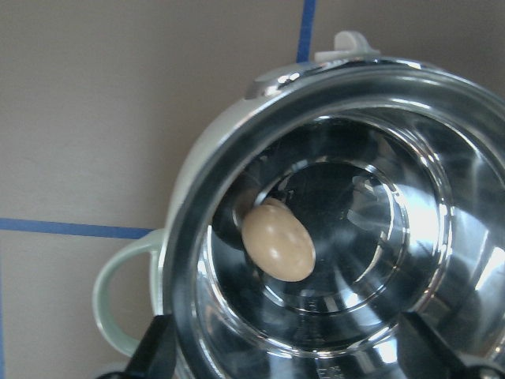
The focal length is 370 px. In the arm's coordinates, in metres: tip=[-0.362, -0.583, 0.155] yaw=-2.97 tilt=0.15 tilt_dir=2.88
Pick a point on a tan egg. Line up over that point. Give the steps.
Tan egg: pixel (278, 242)
Spot straight below the gripper: (255, 253)
Gap right in the image ~ 0.015 m
Gap up in the image ~ 0.009 m
Image right, in the arm's axes = (cos(yaw), sin(yaw)) = (cos(-2.97), sin(-2.97)) = (-0.985, -0.171)
Image up, in the arm's axes = (-sin(yaw), cos(yaw)) = (0.171, -0.985)
Move = gap right * image right + gap up * image up = 0.015 * (-0.985, -0.171) + 0.009 * (0.171, -0.985) = (-0.013, -0.011) m
Goal = tip + move = (-0.362, -0.583) + (-0.013, -0.011) = (-0.375, -0.594) m
Length of the move = sqrt((-0.013)**2 + (-0.011)**2) = 0.017 m
Lined up to begin with (within 0.02 m)? 0.017 < 0.02, so yes
